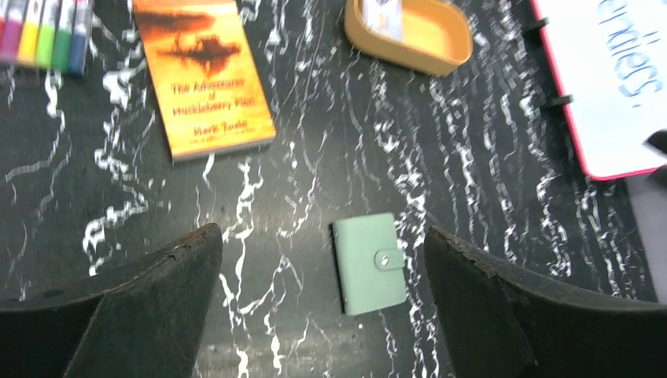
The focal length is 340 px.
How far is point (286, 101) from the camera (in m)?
0.408
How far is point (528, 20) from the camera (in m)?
0.643
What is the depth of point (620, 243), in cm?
59.3
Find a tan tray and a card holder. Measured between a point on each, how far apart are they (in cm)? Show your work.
Tan tray: at (436, 39), depth ≈ 52.3 cm
Card holder: at (369, 253), depth ≈ 38.4 cm
Gap in the image plane ≈ 32.9 cm
Depth gap = 52.3 - 38.4 = 13.9 cm
Total distance = sqrt(gap in the image plane^2 + depth gap^2) = sqrt(32.9^2 + 13.9^2) = 35.7 cm
